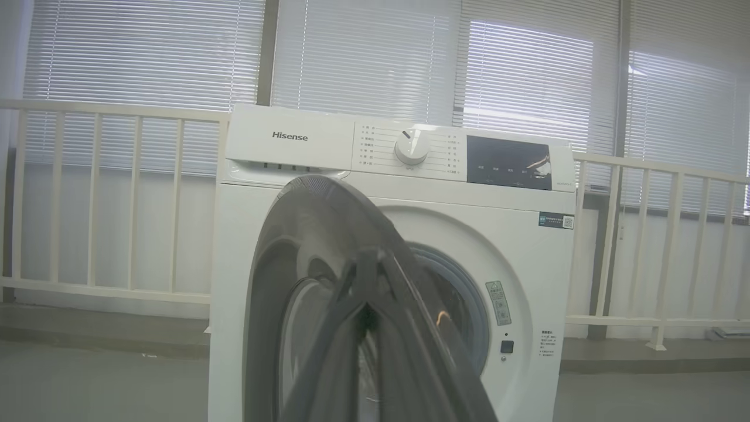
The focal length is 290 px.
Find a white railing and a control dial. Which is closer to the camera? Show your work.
White railing: pixel (116, 111), depth ≈ 110.5 cm
Control dial: pixel (412, 147), depth ≈ 44.9 cm
Comparison: 44.9 < 110.5
Closer to the camera: control dial
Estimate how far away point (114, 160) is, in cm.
112.5
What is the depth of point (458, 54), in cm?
129.3
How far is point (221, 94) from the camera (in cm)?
122.0
